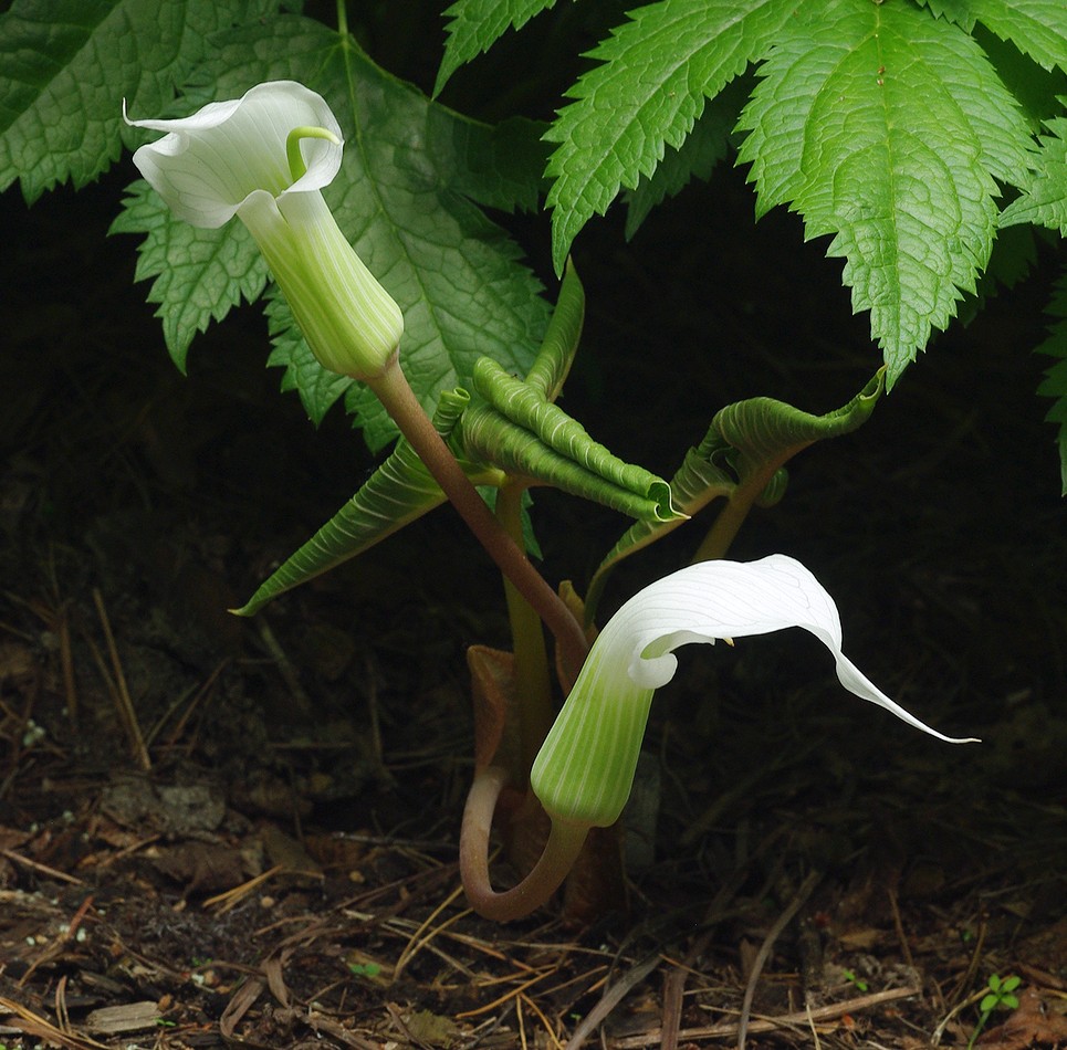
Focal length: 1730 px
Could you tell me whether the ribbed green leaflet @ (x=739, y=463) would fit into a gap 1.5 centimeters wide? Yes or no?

no

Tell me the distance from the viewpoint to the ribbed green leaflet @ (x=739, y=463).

54.2 centimeters

